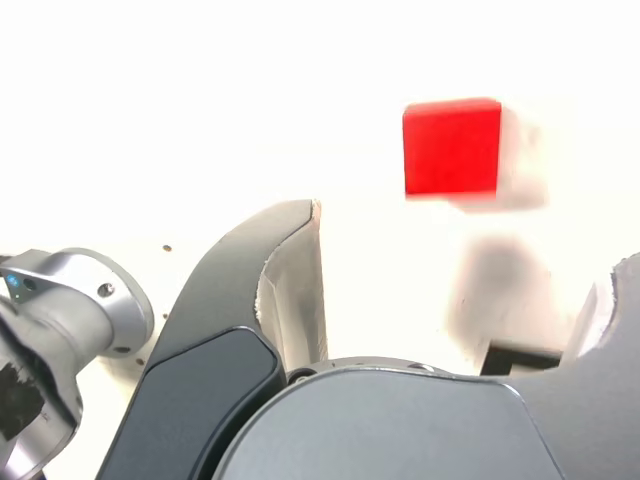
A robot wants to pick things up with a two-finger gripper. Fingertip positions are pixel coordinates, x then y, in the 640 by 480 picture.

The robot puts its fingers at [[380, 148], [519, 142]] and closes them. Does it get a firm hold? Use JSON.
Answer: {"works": true}

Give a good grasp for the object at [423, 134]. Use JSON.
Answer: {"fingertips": [[384, 149], [515, 136]]}

